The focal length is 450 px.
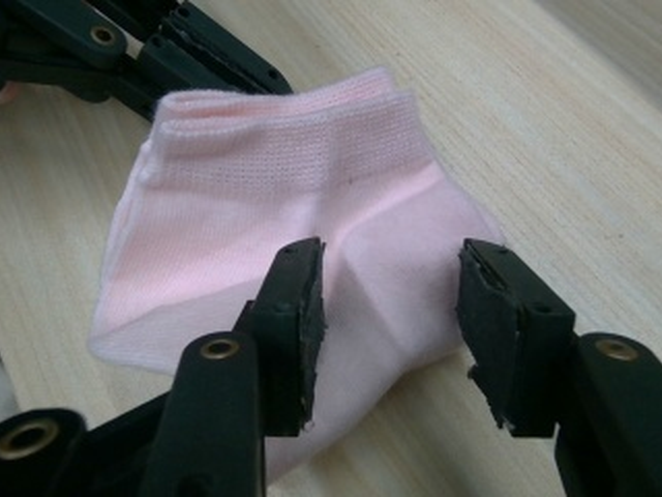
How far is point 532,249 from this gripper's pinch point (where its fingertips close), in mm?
44

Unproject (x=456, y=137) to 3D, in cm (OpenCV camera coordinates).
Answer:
(3.9, -3.5, 13.8)

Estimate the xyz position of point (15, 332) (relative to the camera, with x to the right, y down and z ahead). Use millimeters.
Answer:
(-91, 24, 134)

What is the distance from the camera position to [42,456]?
5.3 cm

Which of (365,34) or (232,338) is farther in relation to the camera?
(365,34)

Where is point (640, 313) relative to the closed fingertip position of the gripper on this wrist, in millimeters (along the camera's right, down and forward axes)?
(66, 11, 1)

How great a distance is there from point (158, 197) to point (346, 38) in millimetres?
91

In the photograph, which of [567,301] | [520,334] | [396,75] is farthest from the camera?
[396,75]

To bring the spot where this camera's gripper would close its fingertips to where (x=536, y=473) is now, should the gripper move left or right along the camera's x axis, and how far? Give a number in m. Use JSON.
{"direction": "right", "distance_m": 0.035}

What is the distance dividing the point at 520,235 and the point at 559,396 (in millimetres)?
67

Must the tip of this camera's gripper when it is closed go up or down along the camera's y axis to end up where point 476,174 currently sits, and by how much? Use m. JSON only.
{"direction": "up", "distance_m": 0.028}

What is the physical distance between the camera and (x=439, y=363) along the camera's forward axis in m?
0.116

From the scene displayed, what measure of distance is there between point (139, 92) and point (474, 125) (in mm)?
96

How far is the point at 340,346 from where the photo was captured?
0.095 meters

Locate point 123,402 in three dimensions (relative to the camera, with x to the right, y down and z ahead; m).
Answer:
(-0.055, 0.041, 0.123)

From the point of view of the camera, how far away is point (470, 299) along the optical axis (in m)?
0.084

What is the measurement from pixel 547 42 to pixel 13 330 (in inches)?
7.46

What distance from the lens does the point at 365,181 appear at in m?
0.100

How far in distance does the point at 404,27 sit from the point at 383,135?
3.12 inches

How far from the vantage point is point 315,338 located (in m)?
0.080

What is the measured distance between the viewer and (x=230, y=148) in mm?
108

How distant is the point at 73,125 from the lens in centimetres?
15.9

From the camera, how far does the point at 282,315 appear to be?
67 mm

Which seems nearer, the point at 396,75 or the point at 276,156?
the point at 276,156

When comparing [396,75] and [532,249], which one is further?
[396,75]

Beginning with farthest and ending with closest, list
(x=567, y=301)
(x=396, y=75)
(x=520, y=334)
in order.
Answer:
(x=396, y=75), (x=567, y=301), (x=520, y=334)
